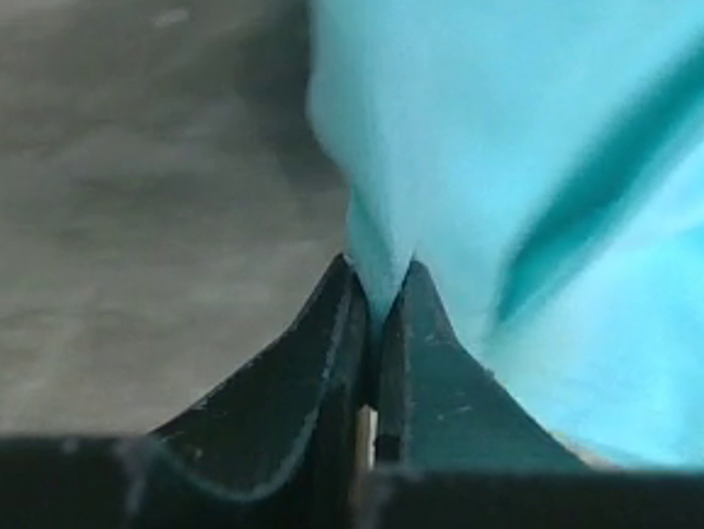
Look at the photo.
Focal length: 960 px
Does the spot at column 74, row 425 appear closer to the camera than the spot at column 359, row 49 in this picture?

no

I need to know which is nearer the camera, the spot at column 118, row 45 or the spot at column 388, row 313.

spot at column 388, row 313

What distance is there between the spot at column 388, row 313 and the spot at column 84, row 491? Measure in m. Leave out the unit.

0.085

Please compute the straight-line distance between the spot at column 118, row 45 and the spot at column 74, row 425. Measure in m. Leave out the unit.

0.089

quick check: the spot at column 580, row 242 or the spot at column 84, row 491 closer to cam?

spot at column 84, row 491

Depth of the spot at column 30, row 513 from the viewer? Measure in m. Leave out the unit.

0.034

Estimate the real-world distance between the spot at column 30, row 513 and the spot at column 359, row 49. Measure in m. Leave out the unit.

0.145

